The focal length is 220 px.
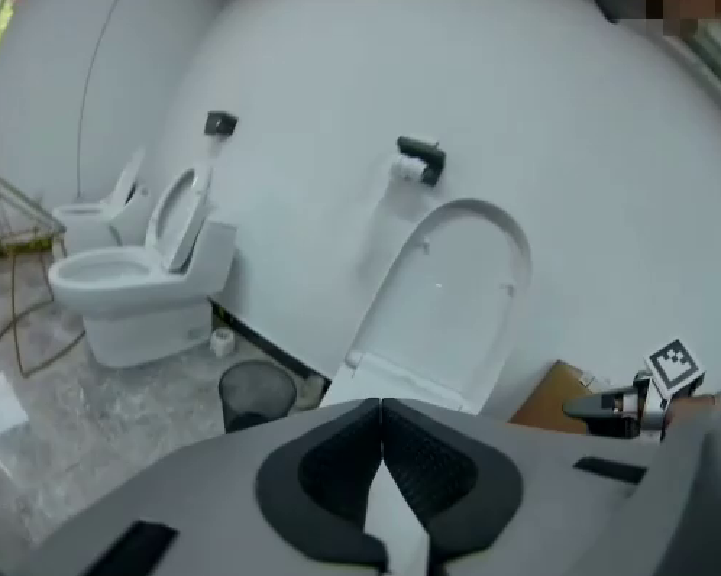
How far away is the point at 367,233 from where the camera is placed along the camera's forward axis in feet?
2.721

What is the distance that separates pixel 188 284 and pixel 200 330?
0.321 m

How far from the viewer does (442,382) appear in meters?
0.545

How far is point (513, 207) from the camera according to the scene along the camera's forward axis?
63.4 centimetres

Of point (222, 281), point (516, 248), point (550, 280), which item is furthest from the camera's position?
point (222, 281)

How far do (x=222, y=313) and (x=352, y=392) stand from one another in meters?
1.059

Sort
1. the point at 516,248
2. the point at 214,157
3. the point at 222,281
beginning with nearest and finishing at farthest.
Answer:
the point at 516,248
the point at 222,281
the point at 214,157

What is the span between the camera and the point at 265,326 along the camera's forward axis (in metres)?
1.087

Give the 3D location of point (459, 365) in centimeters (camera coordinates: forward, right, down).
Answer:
(53.5, 26.7, 21.1)

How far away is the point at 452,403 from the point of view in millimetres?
506

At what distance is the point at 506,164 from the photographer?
0.615 meters

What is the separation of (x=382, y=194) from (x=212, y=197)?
0.998 m

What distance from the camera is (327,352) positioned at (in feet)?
3.206

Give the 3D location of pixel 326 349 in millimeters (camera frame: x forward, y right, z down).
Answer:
(977, -158, 281)

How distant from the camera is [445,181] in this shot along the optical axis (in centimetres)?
70.1

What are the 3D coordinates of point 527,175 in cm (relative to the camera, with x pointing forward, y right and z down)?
(59.5, 57.6, -40.3)

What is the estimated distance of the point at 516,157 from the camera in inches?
23.49

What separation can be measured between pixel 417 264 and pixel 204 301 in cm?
98.2

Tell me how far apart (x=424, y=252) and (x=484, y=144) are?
0.505 m

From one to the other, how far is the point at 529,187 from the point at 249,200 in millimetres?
1205

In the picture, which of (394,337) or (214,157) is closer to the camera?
(394,337)

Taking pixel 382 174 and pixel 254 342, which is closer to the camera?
pixel 382 174

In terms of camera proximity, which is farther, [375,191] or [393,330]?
[375,191]
